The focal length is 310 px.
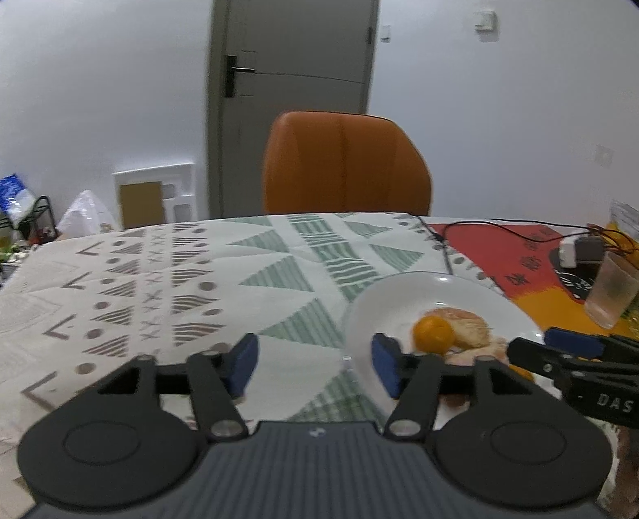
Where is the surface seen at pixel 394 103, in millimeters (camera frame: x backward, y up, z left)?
(-1360, 790, -377)

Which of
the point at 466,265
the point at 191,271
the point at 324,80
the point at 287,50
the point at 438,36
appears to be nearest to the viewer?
the point at 191,271

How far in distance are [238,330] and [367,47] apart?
5.691ft

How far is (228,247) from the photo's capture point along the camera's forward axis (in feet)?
1.261

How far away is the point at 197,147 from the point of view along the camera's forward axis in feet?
4.659

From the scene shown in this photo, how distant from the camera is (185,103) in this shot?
1282 millimetres

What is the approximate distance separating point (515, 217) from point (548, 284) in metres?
0.524

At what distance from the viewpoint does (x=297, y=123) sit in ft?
2.187

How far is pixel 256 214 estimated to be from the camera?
5.658ft

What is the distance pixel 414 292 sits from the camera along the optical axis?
0.968 ft

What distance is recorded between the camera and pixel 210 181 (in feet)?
5.024

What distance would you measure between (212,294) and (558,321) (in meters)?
0.448

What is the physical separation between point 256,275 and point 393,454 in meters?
0.300

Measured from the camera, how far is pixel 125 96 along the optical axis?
1.136 m

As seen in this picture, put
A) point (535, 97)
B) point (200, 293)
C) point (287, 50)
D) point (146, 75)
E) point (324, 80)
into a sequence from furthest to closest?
point (324, 80) > point (287, 50) > point (146, 75) > point (535, 97) > point (200, 293)

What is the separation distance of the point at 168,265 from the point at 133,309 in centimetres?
8.3

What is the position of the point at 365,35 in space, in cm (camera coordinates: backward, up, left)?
(-135.7, 126.3, -26.2)

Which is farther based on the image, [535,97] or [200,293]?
[535,97]

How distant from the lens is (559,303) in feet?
1.178

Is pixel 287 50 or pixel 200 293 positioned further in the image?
pixel 287 50

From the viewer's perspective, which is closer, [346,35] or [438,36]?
[438,36]

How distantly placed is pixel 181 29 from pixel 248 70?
1.436ft

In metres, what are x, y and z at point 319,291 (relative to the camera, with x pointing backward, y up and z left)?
(-0.324, -0.035, 0.000)
